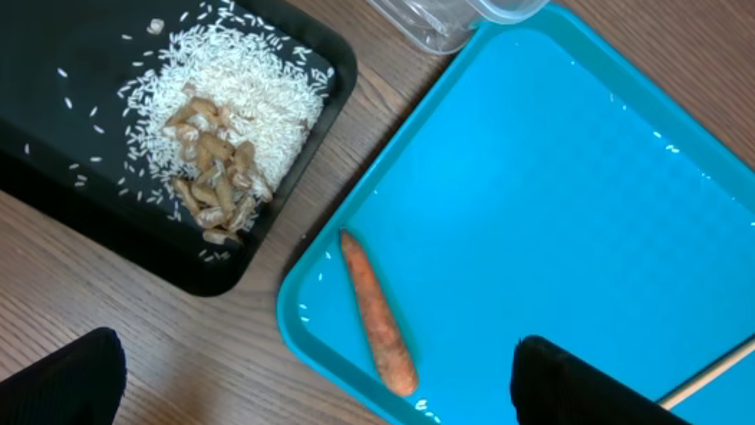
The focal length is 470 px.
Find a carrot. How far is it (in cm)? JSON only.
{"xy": [396, 369], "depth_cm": 32.3}
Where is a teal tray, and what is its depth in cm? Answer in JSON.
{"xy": [556, 214], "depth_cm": 34.3}
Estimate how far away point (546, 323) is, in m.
0.353
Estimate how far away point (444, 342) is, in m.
0.350
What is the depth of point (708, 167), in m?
0.341
